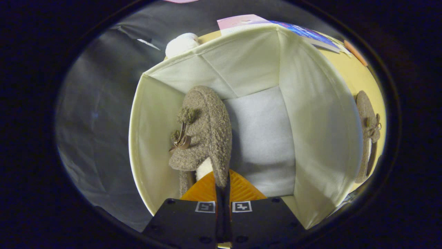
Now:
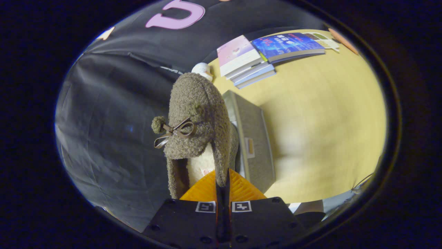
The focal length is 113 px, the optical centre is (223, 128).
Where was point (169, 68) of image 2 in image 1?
[146, 42]
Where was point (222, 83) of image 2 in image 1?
hidden
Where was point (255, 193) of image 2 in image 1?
on the gripper
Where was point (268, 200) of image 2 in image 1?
on the gripper
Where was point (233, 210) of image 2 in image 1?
on the gripper
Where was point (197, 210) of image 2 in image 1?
on the gripper
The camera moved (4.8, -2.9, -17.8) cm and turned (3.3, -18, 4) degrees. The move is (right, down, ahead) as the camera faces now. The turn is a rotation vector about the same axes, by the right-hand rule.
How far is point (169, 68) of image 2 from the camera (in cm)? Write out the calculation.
Match in image 1: (146, 42)
Lens distortion: too large to triangulate
Depth by eye: about 72.9 cm
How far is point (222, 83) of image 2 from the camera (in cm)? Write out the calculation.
Match in image 1: hidden, so can't triangulate
Depth by eye: about 50.4 cm
